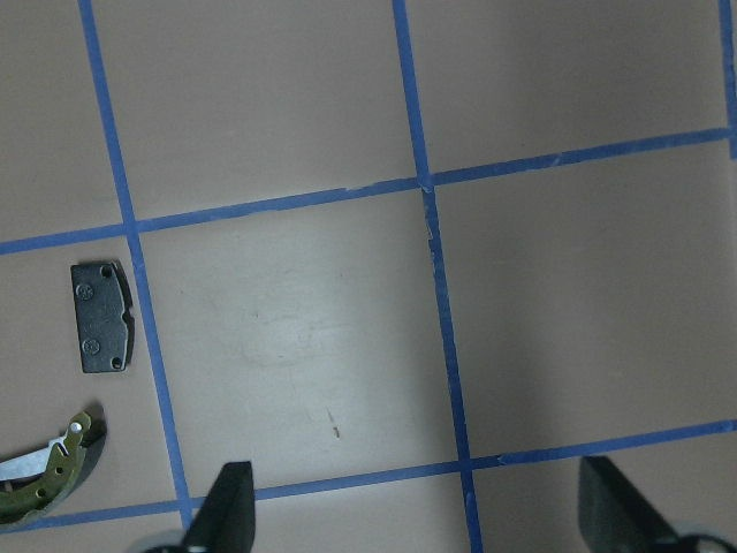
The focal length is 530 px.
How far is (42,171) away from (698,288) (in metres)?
0.538

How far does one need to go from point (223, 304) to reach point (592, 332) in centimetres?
30.2

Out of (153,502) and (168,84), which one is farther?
(153,502)

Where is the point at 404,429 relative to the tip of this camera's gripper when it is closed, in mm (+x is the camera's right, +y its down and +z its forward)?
(15, 69, 287)

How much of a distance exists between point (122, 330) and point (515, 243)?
325 mm

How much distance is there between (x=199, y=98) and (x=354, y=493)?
13.70 inches

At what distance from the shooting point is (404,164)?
0.424 m

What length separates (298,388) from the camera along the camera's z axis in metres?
0.445

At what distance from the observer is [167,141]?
42.5 centimetres

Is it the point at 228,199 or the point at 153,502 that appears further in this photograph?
the point at 153,502

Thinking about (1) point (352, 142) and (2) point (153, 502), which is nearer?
(1) point (352, 142)

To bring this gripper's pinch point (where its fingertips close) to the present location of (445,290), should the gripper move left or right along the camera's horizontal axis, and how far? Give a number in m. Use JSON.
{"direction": "right", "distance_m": 0.047}

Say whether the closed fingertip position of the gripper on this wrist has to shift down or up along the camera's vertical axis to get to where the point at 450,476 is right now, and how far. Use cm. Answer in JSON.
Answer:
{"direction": "down", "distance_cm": 10.9}

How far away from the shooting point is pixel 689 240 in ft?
1.399

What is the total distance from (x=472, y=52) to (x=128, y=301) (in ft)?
1.114

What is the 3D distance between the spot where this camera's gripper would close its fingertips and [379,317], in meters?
0.279

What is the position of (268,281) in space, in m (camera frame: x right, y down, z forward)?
(-0.084, 0.002, 0.436)

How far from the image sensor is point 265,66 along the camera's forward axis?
1.370 feet

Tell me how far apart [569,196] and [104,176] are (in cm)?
37.2

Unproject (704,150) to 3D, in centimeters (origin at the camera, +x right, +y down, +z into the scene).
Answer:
(26.1, -10.1, 41.9)

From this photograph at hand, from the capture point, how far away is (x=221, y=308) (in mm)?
439

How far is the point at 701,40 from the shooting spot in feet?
1.344

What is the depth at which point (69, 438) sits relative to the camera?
0.434 m

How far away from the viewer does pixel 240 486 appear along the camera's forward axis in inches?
5.18

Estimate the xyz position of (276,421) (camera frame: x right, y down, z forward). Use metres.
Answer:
(-0.079, 0.120, 0.449)
